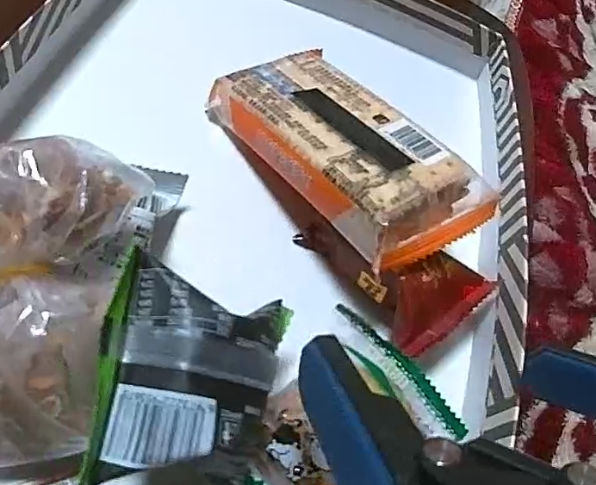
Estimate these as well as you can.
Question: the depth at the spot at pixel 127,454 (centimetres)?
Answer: Estimated at 11.0 cm.

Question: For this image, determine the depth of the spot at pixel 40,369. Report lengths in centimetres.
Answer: Somewhere near 11.8 cm.

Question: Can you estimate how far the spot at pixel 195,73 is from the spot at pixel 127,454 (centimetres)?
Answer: Roughly 18.6 cm.

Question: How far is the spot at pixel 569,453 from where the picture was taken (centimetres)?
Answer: Estimated at 22.4 cm.

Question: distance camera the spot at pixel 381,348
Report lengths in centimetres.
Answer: Maybe 19.8 cm.

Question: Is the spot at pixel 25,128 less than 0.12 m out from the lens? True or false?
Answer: false

